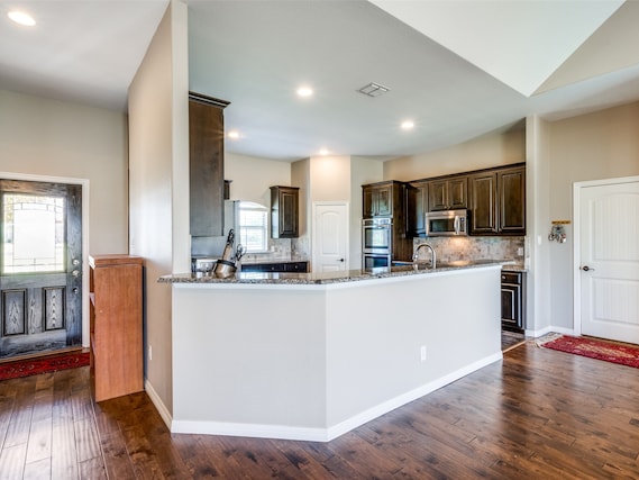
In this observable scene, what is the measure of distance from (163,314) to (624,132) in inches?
218

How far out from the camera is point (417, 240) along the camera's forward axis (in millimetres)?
6604

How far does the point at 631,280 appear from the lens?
4.28 m

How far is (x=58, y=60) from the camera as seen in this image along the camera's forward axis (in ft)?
10.6

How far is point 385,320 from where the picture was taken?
266 centimetres

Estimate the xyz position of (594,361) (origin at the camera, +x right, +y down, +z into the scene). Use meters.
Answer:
(2.95, 1.30, 3.70)

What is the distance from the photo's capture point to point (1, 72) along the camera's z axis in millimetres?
3478

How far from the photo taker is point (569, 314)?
4.74 metres

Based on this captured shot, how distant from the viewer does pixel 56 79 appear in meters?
3.60

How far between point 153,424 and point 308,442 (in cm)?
116

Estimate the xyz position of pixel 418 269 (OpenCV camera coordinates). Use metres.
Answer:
(0.82, 0.24, 2.88)

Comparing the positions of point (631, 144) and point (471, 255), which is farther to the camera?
point (471, 255)

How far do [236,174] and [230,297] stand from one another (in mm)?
4719

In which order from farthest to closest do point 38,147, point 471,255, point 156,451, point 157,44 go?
point 471,255
point 38,147
point 157,44
point 156,451

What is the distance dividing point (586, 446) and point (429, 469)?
42.6 inches

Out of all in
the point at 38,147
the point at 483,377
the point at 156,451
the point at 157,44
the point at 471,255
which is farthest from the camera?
the point at 471,255

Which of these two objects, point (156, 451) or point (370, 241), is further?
point (370, 241)

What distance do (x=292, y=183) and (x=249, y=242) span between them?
5.07 ft

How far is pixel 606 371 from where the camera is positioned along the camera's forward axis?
3.43 m

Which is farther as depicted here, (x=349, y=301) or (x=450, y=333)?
(x=450, y=333)

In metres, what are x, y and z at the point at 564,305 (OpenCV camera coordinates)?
(3.40, 0.91, 4.80)

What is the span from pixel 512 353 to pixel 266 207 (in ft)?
15.8

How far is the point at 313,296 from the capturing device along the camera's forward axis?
229 cm
